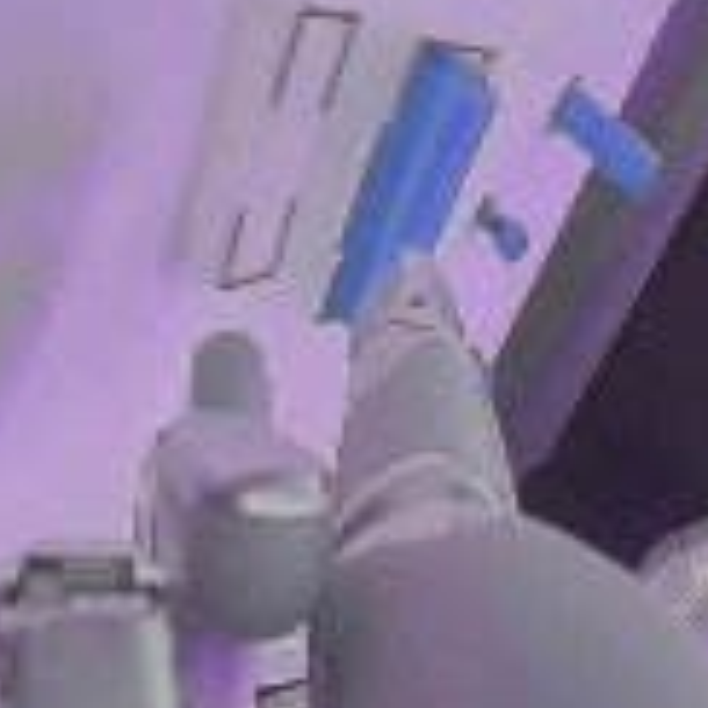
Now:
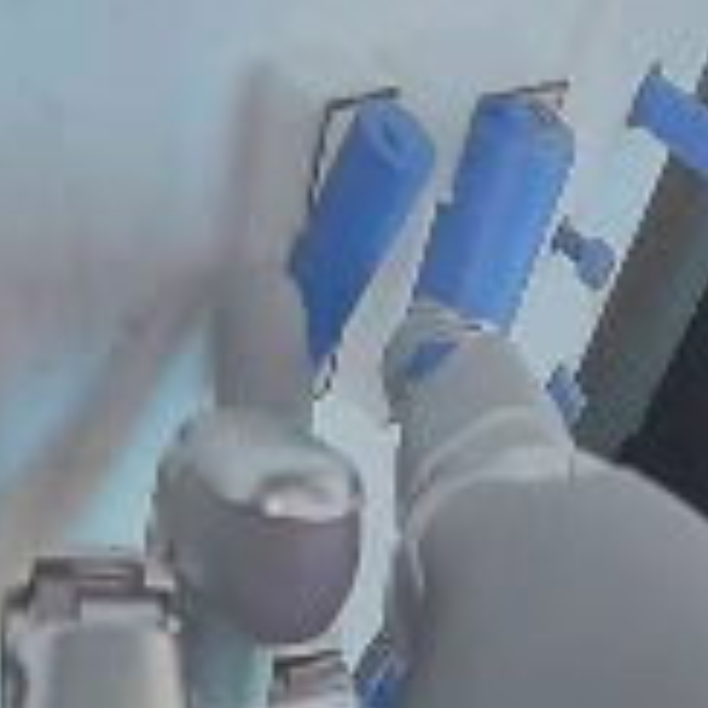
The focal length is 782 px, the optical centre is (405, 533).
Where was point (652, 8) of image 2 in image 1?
[579, 23]
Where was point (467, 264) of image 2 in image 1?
[401, 178]
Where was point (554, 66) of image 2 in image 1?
[487, 36]
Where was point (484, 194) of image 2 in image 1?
[420, 120]
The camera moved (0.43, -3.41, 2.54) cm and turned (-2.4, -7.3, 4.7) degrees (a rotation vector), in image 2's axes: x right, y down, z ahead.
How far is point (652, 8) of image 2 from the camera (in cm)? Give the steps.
In image 1: (579, 23)
Lens distortion: too large to triangulate
Depth by eye ≈ 21.8 cm
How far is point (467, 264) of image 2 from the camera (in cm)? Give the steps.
In image 1: (401, 178)
Lens distortion: too large to triangulate
Depth by eye ≈ 15.5 cm
